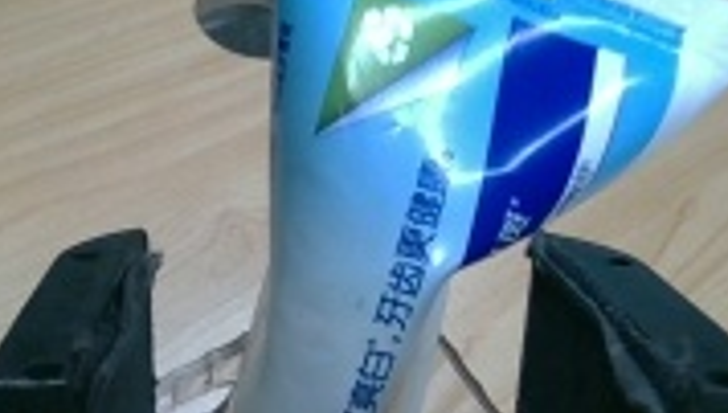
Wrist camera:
<question>Find the depth of the toothpaste tube near column 411, row 316.
[A] 0.17 metres [B] 0.63 metres [C] 0.33 metres [D] 0.09 metres</question>
<answer>D</answer>
<question>How far into the scene is the point at column 304, row 190, counting from the camera?
[A] 0.10 metres [B] 0.17 metres</question>
<answer>A</answer>
<question>Tell me the distance from the viewpoint to the point at column 644, row 353.
[A] 0.04 metres [B] 0.40 metres [C] 0.18 metres [D] 0.08 metres</question>
<answer>D</answer>
<question>How far away does the point at column 108, row 47 sit from the point where this was shot?
[A] 0.62 metres [B] 1.24 metres [C] 0.31 metres</question>
<answer>C</answer>
<question>Work out how far the point at column 521, row 210 is from the camera's viewpoint.
[A] 0.05 metres [B] 0.02 metres [C] 0.03 metres [D] 0.08 metres</question>
<answer>D</answer>
<question>How do the point at column 664, row 333 and the point at column 202, row 181 compare, which is closer to the camera?
[A] the point at column 664, row 333 [B] the point at column 202, row 181</question>
<answer>A</answer>
<question>What is the distance between the camera and the point at column 451, row 210?
[A] 0.08 metres [B] 0.04 metres [C] 0.06 metres</question>
<answer>A</answer>
